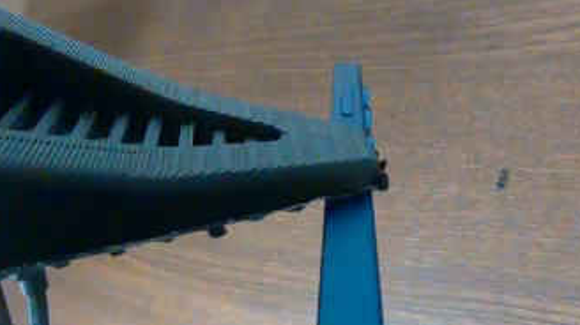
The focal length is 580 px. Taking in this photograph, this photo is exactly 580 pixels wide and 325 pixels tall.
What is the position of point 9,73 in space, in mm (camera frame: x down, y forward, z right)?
(-14, 98, -44)

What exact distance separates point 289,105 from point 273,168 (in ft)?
1.160

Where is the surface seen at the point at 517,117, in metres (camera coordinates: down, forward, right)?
(-0.025, 0.300, 0.123)

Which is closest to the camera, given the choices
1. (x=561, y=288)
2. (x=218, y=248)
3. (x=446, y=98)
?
(x=561, y=288)

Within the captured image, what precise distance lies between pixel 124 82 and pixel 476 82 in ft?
0.872

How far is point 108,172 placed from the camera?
7.0 centimetres

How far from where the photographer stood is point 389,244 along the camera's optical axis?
345 mm

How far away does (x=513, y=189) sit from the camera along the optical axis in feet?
0.966

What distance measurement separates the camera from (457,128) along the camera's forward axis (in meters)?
0.326

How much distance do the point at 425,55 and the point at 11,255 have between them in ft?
1.035

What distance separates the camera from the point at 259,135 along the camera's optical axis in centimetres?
9.1

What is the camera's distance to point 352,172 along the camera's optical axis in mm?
87

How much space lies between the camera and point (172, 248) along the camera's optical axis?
1.661 ft

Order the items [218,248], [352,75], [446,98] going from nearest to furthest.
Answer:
1. [352,75]
2. [446,98]
3. [218,248]

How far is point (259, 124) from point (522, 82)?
9.88 inches

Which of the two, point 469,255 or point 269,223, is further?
point 269,223

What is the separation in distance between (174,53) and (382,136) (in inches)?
10.53

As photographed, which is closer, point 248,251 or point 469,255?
point 469,255

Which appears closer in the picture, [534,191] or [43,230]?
[43,230]

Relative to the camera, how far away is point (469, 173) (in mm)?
315

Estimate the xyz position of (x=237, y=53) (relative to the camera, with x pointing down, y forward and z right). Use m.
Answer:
(-0.089, 0.487, -0.041)

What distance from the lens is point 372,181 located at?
8.9cm

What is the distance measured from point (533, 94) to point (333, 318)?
0.259 metres
